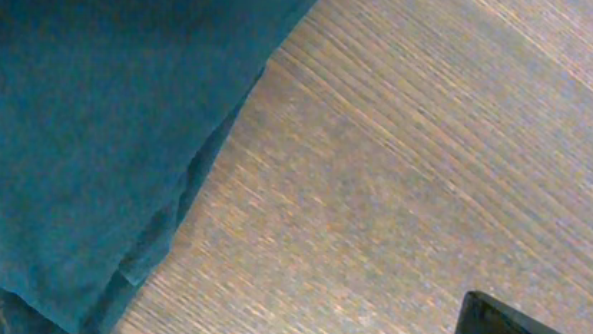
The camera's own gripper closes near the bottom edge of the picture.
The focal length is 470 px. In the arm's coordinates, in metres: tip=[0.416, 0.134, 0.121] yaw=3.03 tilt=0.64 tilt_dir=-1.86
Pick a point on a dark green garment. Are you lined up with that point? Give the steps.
Dark green garment: at (29, 39)
Going straight down, the gripper lands at: (196, 271)
Offset right in the picture ≈ -0.080 m
Offset up in the picture ≈ 0.105 m
Picture right, in the arm's axes = (cos(yaw), sin(yaw)) = (cos(3.03), sin(3.03)) = (-0.994, 0.111)
Picture up, in the arm's axes = (-sin(yaw), cos(yaw)) = (-0.111, -0.994)
Move = offset right × picture right + offset up × picture up = -0.080 × (-0.994, 0.111) + 0.105 × (-0.111, -0.994) = (0.068, -0.113) m
Target = tip + move = (0.416, 0.134) + (0.068, -0.113) = (0.484, 0.021) m
Distance to move = √(0.068² + (-0.113)²) = 0.132 m
Lined up (within 0.02 m)? 0.132 ≥ 0.02, so no
